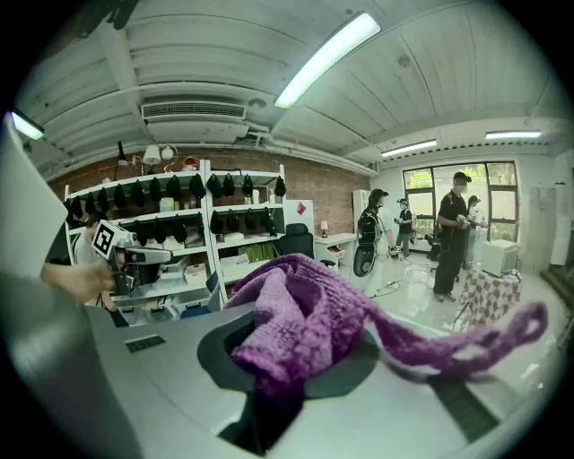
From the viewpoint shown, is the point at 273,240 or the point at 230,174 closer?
the point at 230,174

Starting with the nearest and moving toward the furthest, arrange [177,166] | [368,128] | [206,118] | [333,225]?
[206,118], [177,166], [368,128], [333,225]

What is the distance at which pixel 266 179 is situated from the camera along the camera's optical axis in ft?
6.950

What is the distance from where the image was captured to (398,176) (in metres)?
4.051

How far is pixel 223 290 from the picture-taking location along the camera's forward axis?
165.2cm

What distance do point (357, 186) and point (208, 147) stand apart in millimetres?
4669

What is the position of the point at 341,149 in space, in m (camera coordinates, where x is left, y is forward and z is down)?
(-1.535, 3.428, -2.403)

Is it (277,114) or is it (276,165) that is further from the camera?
(276,165)

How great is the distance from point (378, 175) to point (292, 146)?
4.272 meters

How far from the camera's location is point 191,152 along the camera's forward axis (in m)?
1.890

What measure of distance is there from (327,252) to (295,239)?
3.528ft

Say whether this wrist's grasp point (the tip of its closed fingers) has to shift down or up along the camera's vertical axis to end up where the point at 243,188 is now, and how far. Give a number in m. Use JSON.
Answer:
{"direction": "up", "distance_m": 0.634}

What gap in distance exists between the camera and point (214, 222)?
5.045 feet

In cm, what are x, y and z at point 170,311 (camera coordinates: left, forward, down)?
(150.2, 128.0, 101.4)

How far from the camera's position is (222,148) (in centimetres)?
216.8

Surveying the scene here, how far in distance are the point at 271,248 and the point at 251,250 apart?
1.116 feet

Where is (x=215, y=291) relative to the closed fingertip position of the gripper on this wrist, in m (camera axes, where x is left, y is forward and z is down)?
(0.645, 0.987, 0.482)

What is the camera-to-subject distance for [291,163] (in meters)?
2.961

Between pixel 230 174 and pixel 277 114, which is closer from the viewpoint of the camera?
pixel 230 174

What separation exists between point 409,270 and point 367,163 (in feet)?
13.542

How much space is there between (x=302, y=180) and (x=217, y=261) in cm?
254.6

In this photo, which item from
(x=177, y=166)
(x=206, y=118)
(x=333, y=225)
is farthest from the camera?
(x=333, y=225)

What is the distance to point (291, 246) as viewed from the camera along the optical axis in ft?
6.597

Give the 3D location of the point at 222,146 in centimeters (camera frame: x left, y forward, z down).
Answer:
(114.0, 203.0, -151.2)

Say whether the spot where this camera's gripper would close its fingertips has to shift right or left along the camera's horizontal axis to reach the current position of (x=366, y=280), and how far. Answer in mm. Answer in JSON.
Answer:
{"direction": "right", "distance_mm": 1680}

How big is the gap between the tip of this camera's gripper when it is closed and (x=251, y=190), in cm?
181.4

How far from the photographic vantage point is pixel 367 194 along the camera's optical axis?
4.193 metres
